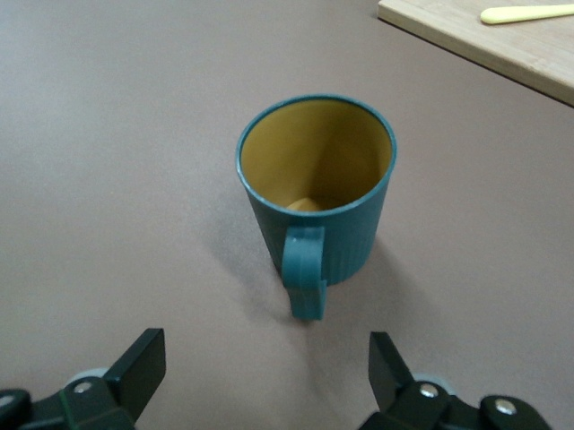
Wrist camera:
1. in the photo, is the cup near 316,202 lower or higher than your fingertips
higher
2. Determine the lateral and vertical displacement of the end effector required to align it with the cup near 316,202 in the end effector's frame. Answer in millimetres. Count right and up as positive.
[31, 66]
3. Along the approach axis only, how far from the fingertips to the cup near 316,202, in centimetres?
11.6
